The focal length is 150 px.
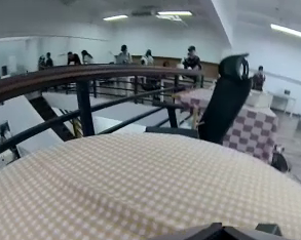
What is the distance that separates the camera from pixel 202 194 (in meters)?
0.285

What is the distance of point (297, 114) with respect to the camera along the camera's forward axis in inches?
175.14

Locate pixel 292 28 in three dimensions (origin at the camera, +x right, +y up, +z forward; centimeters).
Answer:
(458.8, 380.2, 386.1)

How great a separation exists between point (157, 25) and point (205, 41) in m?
2.126

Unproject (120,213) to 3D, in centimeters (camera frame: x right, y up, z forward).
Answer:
(-6.2, -15.6, 25.5)

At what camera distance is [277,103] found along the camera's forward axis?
4.901 metres

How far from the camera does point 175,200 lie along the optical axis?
0.913 ft

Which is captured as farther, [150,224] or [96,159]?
[96,159]

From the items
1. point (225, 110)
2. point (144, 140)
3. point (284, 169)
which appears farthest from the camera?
point (284, 169)

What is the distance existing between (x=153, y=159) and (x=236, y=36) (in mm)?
6760

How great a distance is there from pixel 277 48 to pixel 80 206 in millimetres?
7083

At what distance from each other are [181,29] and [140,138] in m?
6.722

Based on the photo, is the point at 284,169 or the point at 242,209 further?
the point at 284,169

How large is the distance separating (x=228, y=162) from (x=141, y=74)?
3.272 feet

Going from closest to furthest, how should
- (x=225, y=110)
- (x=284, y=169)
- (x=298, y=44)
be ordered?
(x=225, y=110) < (x=284, y=169) < (x=298, y=44)

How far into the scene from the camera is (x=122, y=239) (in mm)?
211

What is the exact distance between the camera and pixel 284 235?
0.498 feet

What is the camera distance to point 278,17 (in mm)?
3858

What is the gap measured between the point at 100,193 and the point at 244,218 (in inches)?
11.44

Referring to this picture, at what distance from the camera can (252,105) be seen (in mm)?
1261

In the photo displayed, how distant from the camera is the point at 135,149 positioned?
48.2cm

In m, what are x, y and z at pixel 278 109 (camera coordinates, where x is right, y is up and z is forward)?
(5.016, 0.695, 4.883)

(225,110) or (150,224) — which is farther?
(225,110)
